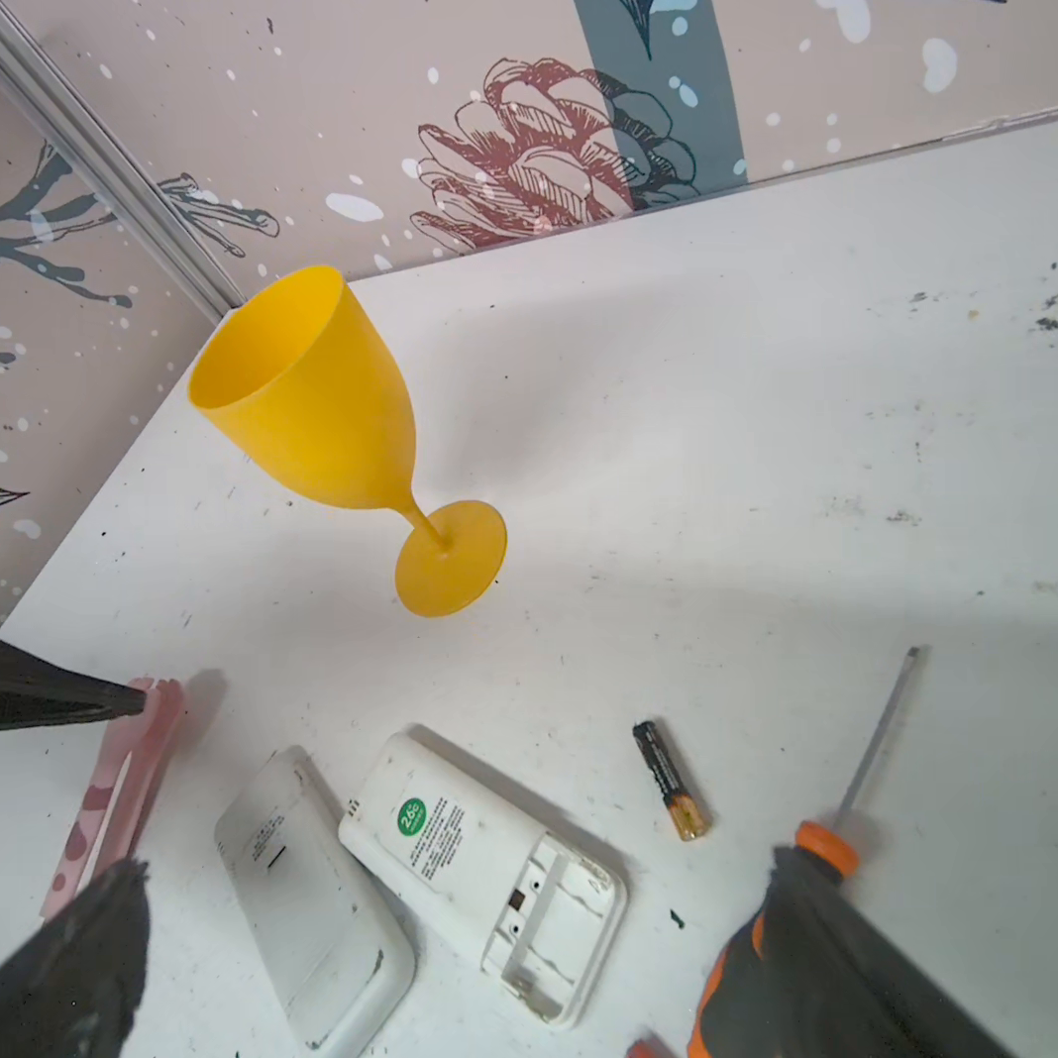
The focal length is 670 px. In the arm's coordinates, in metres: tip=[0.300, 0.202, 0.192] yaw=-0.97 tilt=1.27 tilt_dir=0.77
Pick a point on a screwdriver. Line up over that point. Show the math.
Screwdriver: pixel (734, 1045)
Where the gripper would land: (699, 1042)
Error right in the image ≈ 0.010 m
Error up in the image ≈ -0.001 m
Image right, in the arm's axes = (cos(yaw), sin(yaw)) = (cos(-0.97), sin(-0.97)) = (0.565, -0.825)
Image up, in the arm's axes = (-sin(yaw), cos(yaw)) = (0.825, 0.565)
Move = error right × image right + error up × image up = 0.010 × (0.565, -0.825) + (-0.001) × (0.825, 0.565) = (0.005, -0.009) m
New position = tip + move = (0.300, 0.202) + (0.005, -0.009) = (0.305, 0.193) m
Distance to move = √(0.005² + (-0.009)²) = 0.010 m
Lined up before moving (within 0.02 m)? 0.010 < 0.02, so yes
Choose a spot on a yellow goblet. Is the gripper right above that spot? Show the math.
Yellow goblet: pixel (298, 384)
Where the gripper would land: (699, 1042)
Error right in the image ≈ -0.078 m
Error up in the image ≈ 0.185 m
Image right, in the arm's axes = (cos(yaw), sin(yaw)) = (cos(-0.97), sin(-0.97)) = (0.565, -0.825)
Image up, in the arm's axes = (-sin(yaw), cos(yaw)) = (0.825, 0.565)
Move = error right × image right + error up × image up = -0.078 × (0.565, -0.825) + 0.185 × (0.825, 0.565) = (0.109, 0.169) m
New position = tip + move = (0.300, 0.202) + (0.109, 0.169) = (0.409, 0.371) m
Distance to move = √(0.109² + 0.169²) = 0.201 m
Lined up (within 0.02 m)? 0.201 ≥ 0.02, so no
